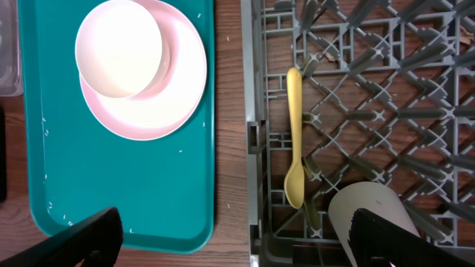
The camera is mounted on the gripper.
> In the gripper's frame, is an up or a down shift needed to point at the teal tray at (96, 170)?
Down.
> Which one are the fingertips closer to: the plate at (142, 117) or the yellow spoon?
The yellow spoon.
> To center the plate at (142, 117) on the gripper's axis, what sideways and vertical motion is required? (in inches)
Left 5.2 inches, down 2.0 inches.
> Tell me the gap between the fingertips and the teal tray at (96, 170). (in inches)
13.6 inches.
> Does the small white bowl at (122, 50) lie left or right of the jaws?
Left.
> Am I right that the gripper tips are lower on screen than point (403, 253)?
No.
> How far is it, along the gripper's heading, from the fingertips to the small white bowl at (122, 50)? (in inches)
11.1 inches.
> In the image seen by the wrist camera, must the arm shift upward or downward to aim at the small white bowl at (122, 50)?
Up.
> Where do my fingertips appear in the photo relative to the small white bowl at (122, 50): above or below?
Below.
